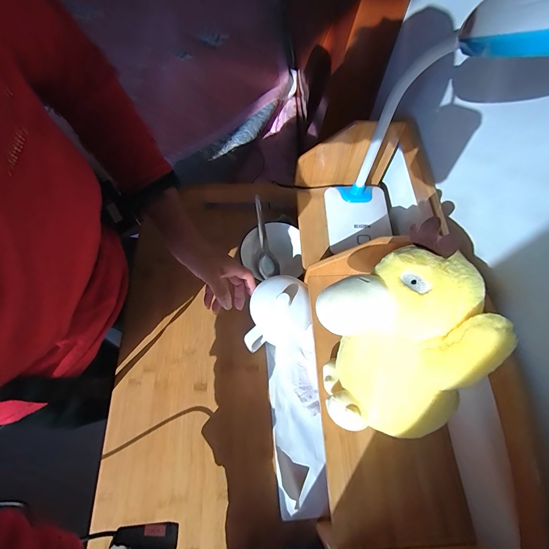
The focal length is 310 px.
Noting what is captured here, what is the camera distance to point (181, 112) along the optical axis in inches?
42.20

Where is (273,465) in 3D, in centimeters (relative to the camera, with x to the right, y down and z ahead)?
(-0.2, 28.8, 46.3)

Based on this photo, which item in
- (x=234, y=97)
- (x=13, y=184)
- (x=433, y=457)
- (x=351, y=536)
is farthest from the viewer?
(x=234, y=97)

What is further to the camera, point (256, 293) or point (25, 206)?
point (256, 293)

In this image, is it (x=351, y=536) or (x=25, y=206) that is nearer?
(x=25, y=206)

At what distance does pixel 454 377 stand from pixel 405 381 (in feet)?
0.135

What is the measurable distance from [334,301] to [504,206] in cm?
21.4

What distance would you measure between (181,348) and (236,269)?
0.201 meters

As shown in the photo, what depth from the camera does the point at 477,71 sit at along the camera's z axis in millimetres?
370

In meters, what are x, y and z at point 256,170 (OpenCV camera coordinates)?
(-0.054, -0.310, 0.918)

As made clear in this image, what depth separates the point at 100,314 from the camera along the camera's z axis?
1.260ft

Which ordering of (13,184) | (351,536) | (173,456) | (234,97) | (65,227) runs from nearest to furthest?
(13,184) → (65,227) → (351,536) → (173,456) → (234,97)

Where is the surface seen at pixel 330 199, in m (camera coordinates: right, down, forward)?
(0.103, -0.137, 0.558)

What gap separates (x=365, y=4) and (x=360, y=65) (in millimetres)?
292

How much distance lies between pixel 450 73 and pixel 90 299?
1.771 feet

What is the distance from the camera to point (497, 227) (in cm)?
33.4

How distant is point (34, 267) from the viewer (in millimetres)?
234

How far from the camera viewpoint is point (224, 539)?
429 millimetres

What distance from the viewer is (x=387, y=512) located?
347 mm

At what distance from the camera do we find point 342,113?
952 millimetres

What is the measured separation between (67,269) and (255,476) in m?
0.391

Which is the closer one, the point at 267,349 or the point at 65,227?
the point at 65,227

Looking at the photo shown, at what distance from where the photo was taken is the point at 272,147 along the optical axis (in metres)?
0.991
